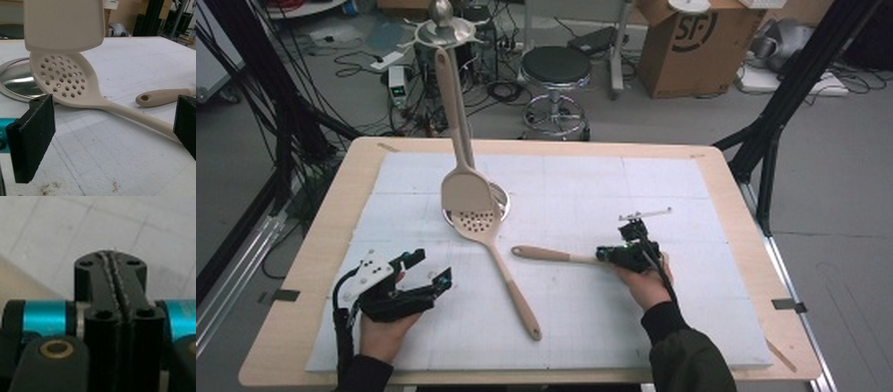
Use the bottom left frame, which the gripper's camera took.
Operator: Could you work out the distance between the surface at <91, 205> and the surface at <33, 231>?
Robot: That's roughly 2.2 cm.
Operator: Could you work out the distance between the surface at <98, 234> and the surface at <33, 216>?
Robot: That's roughly 2.6 cm.
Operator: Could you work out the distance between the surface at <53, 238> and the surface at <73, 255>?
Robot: That's roughly 1.0 cm.
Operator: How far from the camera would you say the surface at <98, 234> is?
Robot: Estimated at 12.9 cm.
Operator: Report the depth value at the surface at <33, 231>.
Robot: Approximately 13.5 cm.
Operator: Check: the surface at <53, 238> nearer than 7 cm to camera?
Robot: no
